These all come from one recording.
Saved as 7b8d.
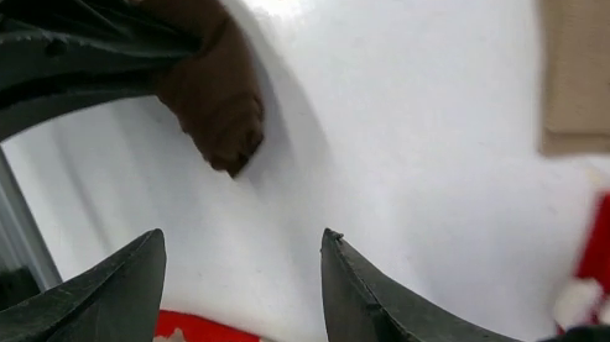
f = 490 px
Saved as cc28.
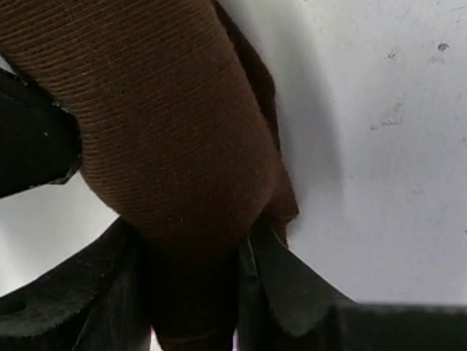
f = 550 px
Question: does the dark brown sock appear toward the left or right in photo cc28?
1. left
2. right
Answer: 1

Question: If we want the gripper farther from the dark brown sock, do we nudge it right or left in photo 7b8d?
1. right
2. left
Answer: 1

